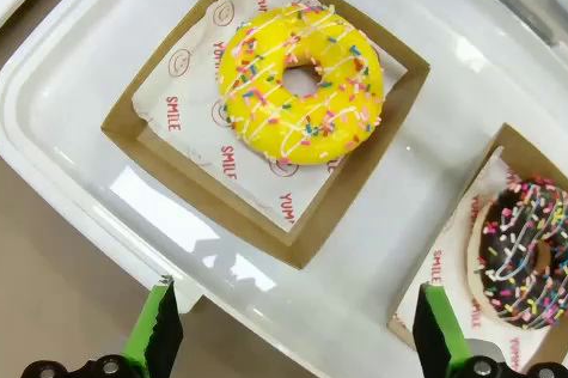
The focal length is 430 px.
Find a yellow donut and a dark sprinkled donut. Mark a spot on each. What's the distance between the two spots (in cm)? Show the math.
Yellow donut: at (311, 129), depth ≈ 22.2 cm
Dark sprinkled donut: at (531, 213), depth ≈ 22.2 cm
Difference in the image plane ≈ 14.0 cm
Depth difference = 22.2 - 22.2 = 0.0 cm
Distance = √(difference in the image plane² + depth difference²) = √(14.0² + 0.0²) = 14.0 cm
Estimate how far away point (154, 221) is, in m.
0.233
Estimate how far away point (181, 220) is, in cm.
23.6
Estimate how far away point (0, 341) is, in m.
0.220
